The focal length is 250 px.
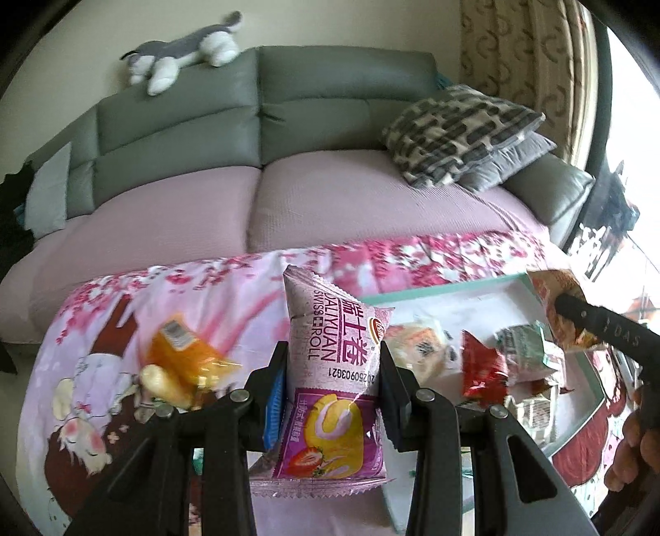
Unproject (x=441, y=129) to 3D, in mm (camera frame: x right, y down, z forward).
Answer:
(272, -374, 486)

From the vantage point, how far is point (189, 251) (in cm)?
40.9

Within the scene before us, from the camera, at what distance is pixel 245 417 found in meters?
0.070

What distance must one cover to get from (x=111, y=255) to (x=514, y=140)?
0.960 metres

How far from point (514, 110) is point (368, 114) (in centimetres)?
54.2

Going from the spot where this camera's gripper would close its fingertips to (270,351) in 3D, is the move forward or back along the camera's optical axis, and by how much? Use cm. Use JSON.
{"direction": "forward", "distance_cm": 12.6}

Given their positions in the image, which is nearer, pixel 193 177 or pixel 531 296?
pixel 531 296

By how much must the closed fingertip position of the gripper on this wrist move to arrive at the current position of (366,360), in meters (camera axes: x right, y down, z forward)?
(0.015, -0.004, -0.034)

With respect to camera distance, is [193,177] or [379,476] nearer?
[379,476]

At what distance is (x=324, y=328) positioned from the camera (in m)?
0.103

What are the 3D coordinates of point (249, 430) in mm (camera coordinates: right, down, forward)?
(-24, 45, 66)

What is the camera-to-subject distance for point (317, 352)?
9.7 cm

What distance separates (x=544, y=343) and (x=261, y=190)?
27.25 inches

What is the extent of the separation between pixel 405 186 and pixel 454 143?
0.557ft

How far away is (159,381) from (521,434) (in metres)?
0.271

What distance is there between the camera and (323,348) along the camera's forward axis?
0.319ft

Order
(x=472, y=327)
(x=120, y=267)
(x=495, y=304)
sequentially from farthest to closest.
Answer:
(x=120, y=267), (x=495, y=304), (x=472, y=327)

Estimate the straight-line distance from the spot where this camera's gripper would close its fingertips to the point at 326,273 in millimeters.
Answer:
218

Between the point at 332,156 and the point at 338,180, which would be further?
the point at 332,156

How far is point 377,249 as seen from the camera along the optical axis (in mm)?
378

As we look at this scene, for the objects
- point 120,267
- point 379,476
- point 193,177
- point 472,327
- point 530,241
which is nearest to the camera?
point 379,476

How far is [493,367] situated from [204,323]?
1.014 ft

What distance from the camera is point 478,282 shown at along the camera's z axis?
29.3 centimetres

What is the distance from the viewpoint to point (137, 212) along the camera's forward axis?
0.534 metres

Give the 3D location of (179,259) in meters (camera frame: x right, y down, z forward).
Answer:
(-0.265, -0.044, 0.394)

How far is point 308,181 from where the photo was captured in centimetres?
57.7

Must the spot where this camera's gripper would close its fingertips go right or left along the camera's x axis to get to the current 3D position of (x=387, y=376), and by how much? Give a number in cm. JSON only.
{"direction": "right", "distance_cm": 2.3}
